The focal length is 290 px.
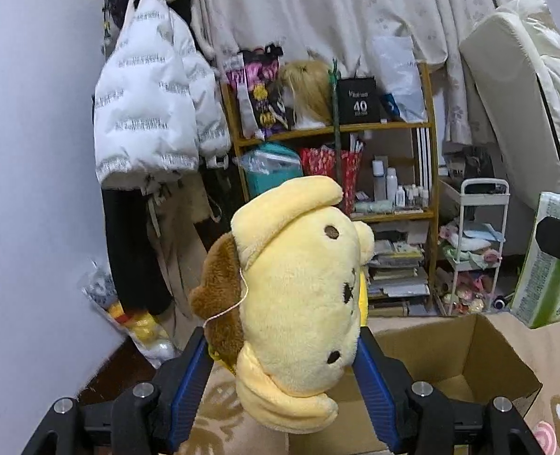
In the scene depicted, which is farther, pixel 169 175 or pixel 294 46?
pixel 294 46

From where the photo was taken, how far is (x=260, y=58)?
82.6 centimetres

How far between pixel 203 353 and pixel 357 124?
3.069 ft

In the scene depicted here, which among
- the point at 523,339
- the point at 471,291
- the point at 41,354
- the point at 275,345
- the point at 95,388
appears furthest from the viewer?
the point at 471,291

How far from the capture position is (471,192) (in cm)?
75.7

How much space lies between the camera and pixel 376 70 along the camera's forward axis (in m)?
0.87

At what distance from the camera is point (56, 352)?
0.72 metres

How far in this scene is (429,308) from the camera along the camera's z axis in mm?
1059

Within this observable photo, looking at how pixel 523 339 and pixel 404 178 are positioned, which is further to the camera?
pixel 404 178

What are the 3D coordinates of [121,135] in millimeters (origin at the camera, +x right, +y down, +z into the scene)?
(-371, -227, 588)

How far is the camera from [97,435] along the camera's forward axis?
0.167 feet

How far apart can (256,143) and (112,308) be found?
0.77 metres

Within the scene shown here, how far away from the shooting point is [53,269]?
772 millimetres

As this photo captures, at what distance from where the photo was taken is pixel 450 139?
1018 mm

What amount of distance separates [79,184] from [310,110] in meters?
0.89

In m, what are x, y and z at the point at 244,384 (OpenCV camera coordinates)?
(-0.013, 0.057, 0.095)

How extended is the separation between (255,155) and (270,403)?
0.90 metres

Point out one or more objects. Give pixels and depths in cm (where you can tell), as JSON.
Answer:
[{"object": "brown cap", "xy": [225, 297], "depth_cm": 9.4}, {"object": "tissue pack", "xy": [551, 263]}, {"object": "open cardboard box", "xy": [483, 361], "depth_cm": 26.0}]
